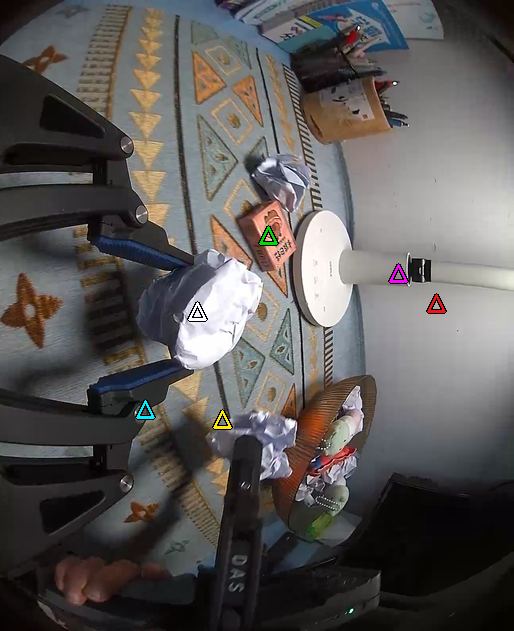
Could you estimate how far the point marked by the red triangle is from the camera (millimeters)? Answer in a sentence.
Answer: The point marked by the red triangle sits about 302 mm away.
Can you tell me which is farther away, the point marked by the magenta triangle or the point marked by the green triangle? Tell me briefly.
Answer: The point marked by the magenta triangle, by depth.
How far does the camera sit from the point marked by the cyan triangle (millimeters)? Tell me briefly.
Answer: About 75 mm from the camera.
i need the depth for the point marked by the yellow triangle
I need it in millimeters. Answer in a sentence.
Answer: I'd say 219 mm.
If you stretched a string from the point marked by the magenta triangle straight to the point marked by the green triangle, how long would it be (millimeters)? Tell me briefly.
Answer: Estimated: 183 mm.
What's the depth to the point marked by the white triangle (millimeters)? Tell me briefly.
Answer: Around 91 mm.
